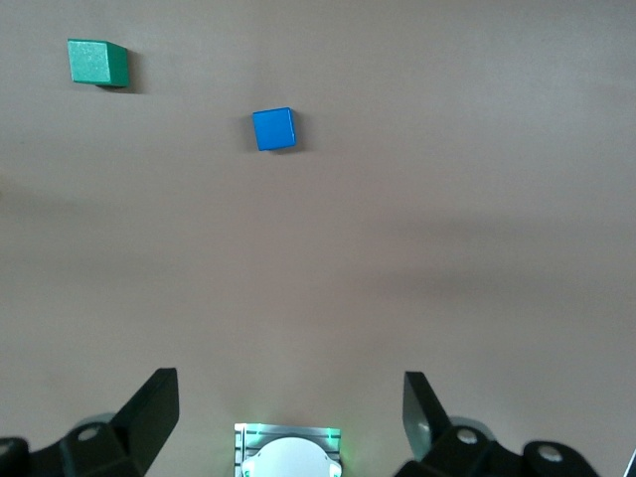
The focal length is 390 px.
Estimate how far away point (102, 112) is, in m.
0.534
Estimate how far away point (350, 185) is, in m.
0.570
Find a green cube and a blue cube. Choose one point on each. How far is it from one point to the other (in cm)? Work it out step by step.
Green cube: at (97, 62), depth ≈ 46.9 cm
Blue cube: at (274, 131), depth ≈ 49.9 cm
Offset across the image ≈ 22.9 cm
Depth offset = 49.9 − 46.9 = 3.0 cm
Distance = √(offset across the image² + depth offset²) = √(22.9² + 3.0²) = 23.1 cm
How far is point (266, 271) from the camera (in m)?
0.610
